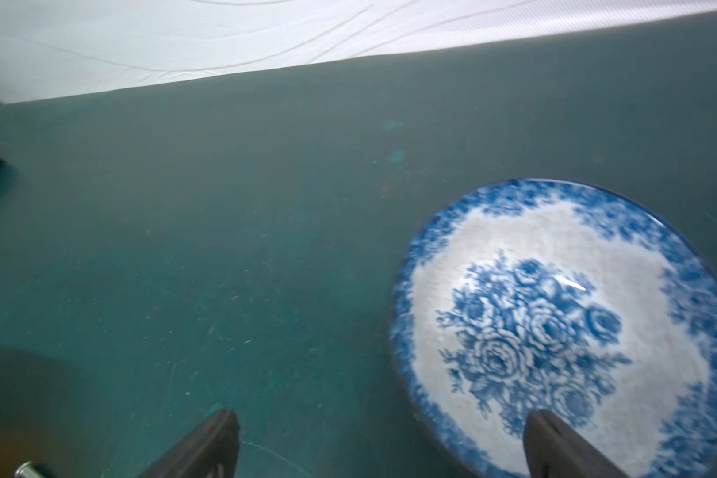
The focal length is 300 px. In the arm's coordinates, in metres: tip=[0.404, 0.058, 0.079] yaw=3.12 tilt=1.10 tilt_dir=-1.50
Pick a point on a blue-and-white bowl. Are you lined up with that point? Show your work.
Blue-and-white bowl: at (562, 308)
Going straight down, the gripper lands at: (394, 454)
Error right in the image: about 0.092 m
Error up in the image: about 0.059 m
Image right, in the arm's axes = (cos(yaw), sin(yaw)) = (cos(3.12), sin(3.12)) = (-1.000, 0.022)
Image up, in the arm's axes = (-sin(yaw), cos(yaw)) = (-0.022, -1.000)
Move = error right * image right + error up * image up = 0.092 * (-1.000, 0.022) + 0.059 * (-0.022, -1.000) = (-0.093, -0.057) m
Goal = tip + move = (0.404, 0.058) + (-0.093, -0.057) = (0.311, 0.001) m
Length of the move = sqrt((-0.093)^2 + (-0.057)^2) = 0.109 m
Lined up (within 0.02 m)? 0.109 >= 0.02, so no
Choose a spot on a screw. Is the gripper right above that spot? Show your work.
Screw: at (26, 470)
Going straight down, the gripper lands at: (394, 454)
Error right in the image: about -0.225 m
Error up in the image: about -0.006 m
Image right, in the arm's axes = (cos(yaw), sin(yaw)) = (cos(3.12), sin(3.12)) = (-1.000, 0.022)
Image up, in the arm's axes = (-sin(yaw), cos(yaw)) = (-0.022, -1.000)
Move = error right * image right + error up * image up = -0.225 * (-1.000, 0.022) + (-0.006) * (-0.022, -1.000) = (0.225, 0.001) m
Goal = tip + move = (0.404, 0.058) + (0.225, 0.001) = (0.629, 0.059) m
Length of the move = sqrt(0.225^2 + 0.001^2) = 0.225 m
Lined up (within 0.02 m)? 0.225 >= 0.02, so no
